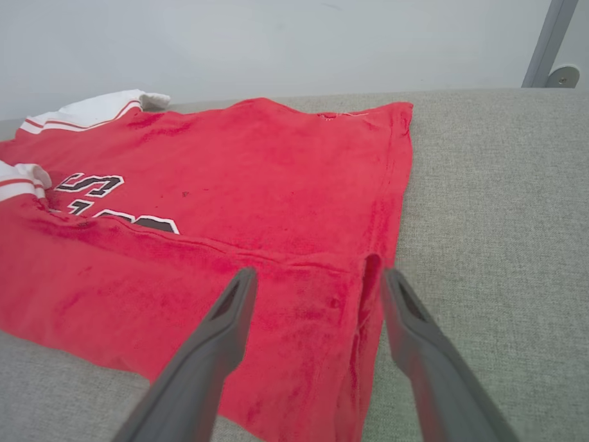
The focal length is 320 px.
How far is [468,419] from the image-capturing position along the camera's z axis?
0.057 meters

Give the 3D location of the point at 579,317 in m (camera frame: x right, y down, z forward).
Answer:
(0.145, 0.049, 0.150)

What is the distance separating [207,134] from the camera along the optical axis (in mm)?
293

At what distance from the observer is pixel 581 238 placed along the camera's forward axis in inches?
6.85

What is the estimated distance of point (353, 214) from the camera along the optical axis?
20.5 cm

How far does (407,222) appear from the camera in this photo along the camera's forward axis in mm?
198

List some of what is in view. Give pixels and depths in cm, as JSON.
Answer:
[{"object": "slanted metal post", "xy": [548, 35], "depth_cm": 36.8}, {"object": "pale wall", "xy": [224, 35], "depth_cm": 44.2}]

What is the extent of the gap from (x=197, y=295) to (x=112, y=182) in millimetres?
151

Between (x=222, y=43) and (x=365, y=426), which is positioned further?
(x=222, y=43)

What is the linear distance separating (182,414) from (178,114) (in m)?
0.312

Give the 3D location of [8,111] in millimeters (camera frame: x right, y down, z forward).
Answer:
(-563, -215, 630)

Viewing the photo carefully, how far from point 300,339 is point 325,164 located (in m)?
0.133

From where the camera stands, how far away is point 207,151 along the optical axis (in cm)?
27.8

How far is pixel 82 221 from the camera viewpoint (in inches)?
9.07

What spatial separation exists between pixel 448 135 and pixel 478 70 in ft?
0.830

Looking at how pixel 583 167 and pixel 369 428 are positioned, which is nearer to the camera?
pixel 369 428

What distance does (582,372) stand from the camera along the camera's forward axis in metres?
0.137

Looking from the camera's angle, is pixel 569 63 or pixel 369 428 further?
pixel 569 63
